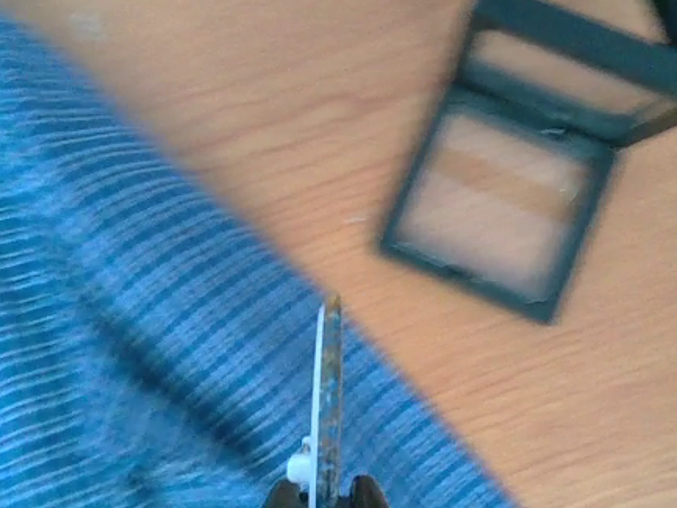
[request] Distance of point [194, 191] relative to point [544, 110]?
(A) 130 mm
(B) 85 mm
[reply] A
[request] Could you tell me how far apart point [397, 186] and point [602, 189] really are?
(A) 39 mm
(B) 74 mm
[reply] B
[request] At what distance from the camera does point [602, 189] appear?
(A) 115 mm
(B) 226 mm
(C) 446 mm
[reply] B
[request] Give the depth of point [397, 186] relative to the camera.
(A) 231 mm
(B) 144 mm
[reply] A
[request] What distance is point [194, 191] from the camera at?
(A) 219 mm
(B) 120 mm
(C) 399 mm
(D) 66 mm
[reply] A
[request] From the camera, how far is point [513, 344]?
(A) 776 mm
(B) 119 mm
(C) 222 mm
(D) 415 mm
[reply] C
[request] How far is point [544, 110] from me, looking through this camera?
(A) 227 mm
(B) 132 mm
(C) 77 mm
(D) 390 mm
[reply] A
